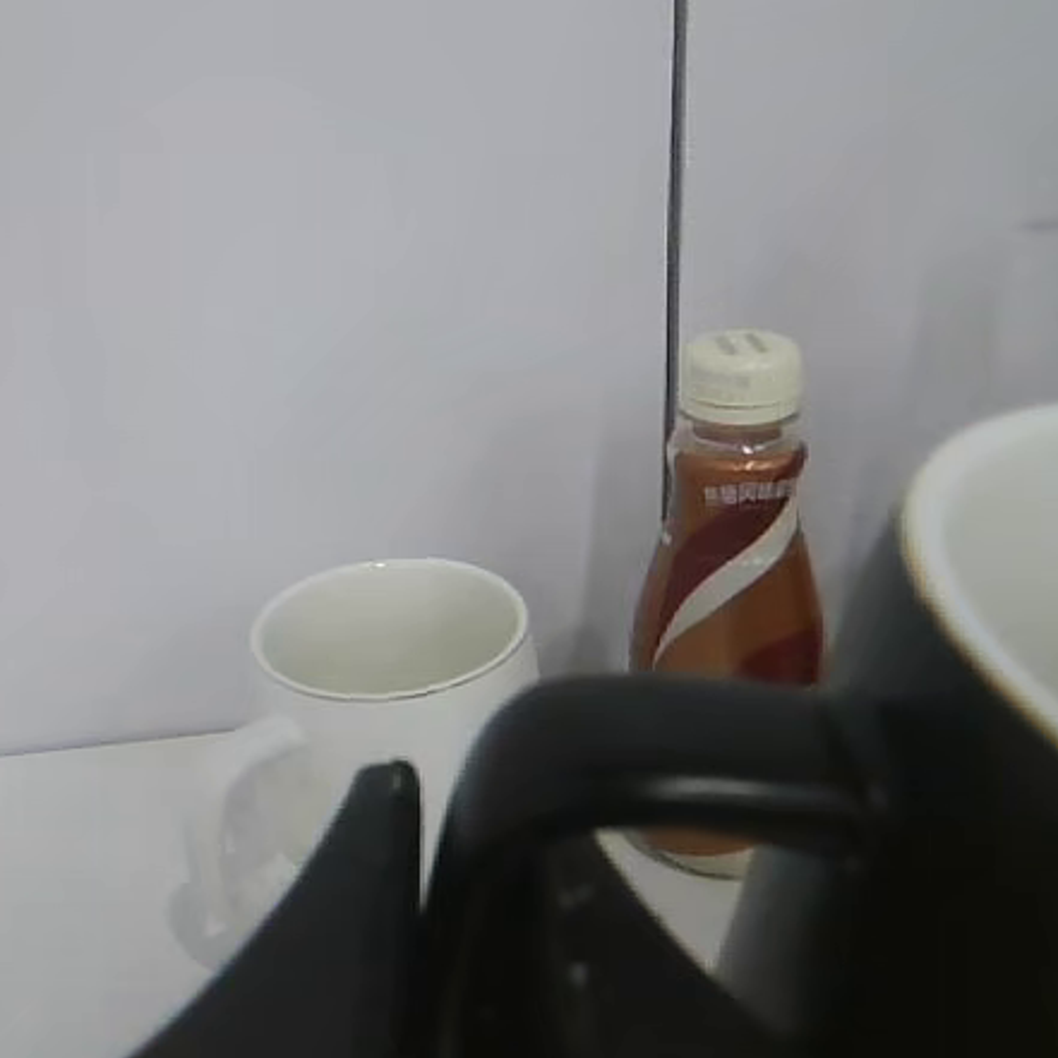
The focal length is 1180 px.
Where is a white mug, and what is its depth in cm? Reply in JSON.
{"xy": [387, 660], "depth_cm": 37.9}
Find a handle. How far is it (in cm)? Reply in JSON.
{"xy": [574, 1032], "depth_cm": 7.3}
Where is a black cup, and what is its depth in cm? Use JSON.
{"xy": [958, 965], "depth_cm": 7.7}
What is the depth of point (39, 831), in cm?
40.4
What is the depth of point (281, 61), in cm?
35.9
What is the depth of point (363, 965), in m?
0.081
